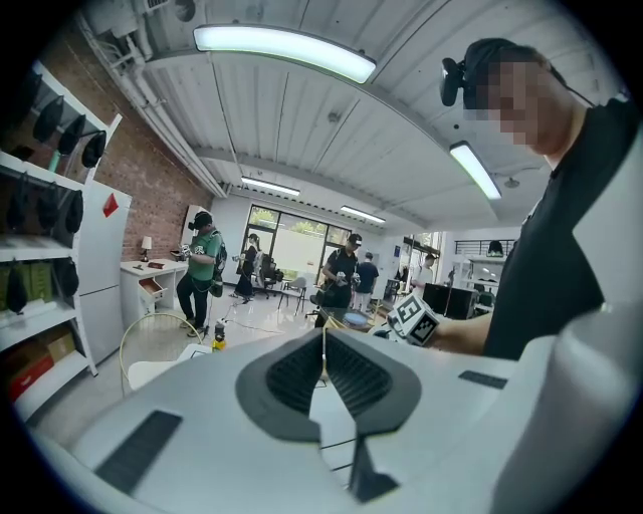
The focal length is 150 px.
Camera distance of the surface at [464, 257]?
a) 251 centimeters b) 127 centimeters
a) 251 centimeters

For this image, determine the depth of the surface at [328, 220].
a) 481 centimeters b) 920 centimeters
a) 481 centimeters

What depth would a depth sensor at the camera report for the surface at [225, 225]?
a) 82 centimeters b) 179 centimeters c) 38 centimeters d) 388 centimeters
d) 388 centimeters

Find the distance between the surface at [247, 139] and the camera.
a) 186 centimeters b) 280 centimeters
a) 186 centimeters

